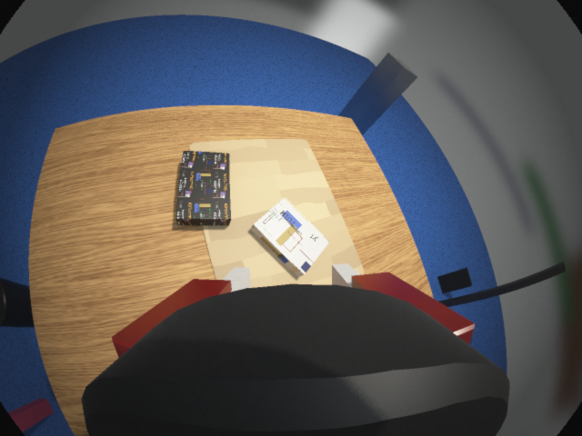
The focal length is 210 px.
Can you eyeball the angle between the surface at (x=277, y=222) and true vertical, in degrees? Approx. 90 degrees
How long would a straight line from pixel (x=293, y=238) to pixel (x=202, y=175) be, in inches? Approx. 7 inches
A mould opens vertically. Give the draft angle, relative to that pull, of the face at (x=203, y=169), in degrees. Approx. 90 degrees
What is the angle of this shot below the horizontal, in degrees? Approx. 56 degrees
